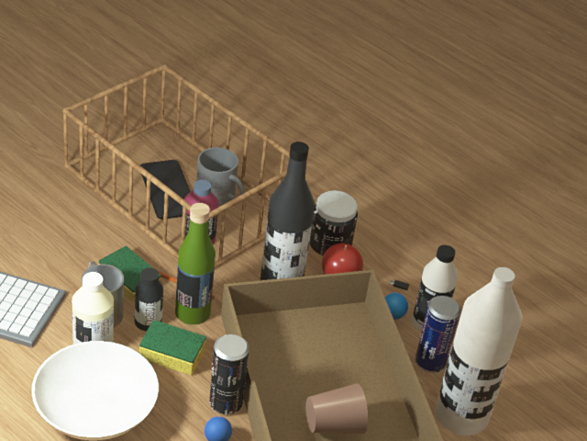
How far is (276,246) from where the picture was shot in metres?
2.012

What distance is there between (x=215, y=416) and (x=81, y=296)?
0.919 ft

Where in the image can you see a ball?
[218, 429]

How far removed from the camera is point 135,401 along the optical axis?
1862 mm

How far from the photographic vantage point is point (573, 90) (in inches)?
105.03

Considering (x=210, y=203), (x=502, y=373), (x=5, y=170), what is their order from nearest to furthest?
(x=502, y=373)
(x=210, y=203)
(x=5, y=170)

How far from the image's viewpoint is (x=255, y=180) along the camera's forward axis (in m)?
2.316

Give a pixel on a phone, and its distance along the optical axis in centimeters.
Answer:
(171, 179), 227.9 centimeters

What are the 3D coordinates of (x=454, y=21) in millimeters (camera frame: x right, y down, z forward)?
(380, -469, 2835)

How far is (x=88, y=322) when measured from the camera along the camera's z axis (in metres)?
1.873

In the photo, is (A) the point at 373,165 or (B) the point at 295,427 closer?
(B) the point at 295,427

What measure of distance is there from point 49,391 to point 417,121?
103.7 centimetres

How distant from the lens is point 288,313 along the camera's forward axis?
2052 millimetres

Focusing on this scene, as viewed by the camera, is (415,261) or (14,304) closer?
(14,304)

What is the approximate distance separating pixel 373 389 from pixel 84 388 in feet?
1.514

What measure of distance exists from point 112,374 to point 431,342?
513 millimetres

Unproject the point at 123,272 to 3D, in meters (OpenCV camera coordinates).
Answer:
(-0.290, 0.088, 2.049)

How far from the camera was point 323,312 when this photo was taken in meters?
2.063

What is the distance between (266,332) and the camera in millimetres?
2015
